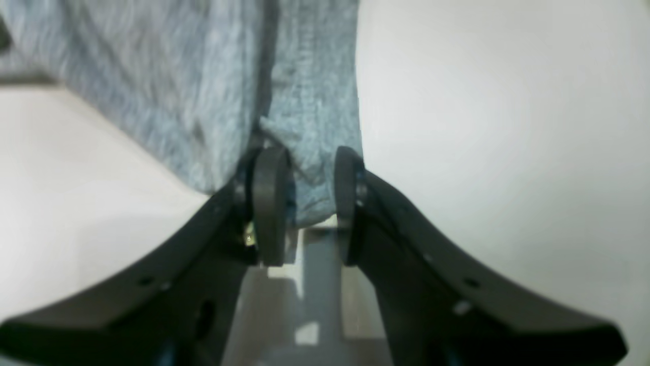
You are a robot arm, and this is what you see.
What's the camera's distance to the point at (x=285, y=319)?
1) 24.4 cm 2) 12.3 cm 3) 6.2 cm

2

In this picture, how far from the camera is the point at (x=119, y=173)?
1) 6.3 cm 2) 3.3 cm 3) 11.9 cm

3

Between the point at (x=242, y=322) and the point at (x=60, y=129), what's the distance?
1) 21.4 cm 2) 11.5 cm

2

